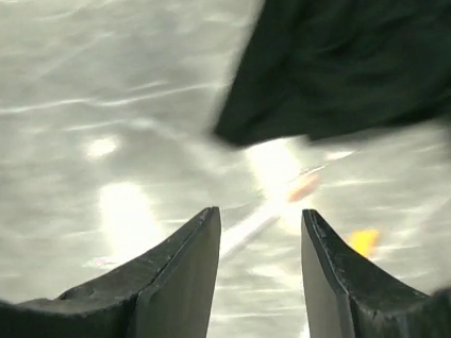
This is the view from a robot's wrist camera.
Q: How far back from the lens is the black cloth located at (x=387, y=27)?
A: 36.6 cm
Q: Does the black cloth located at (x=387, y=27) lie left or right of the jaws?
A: right
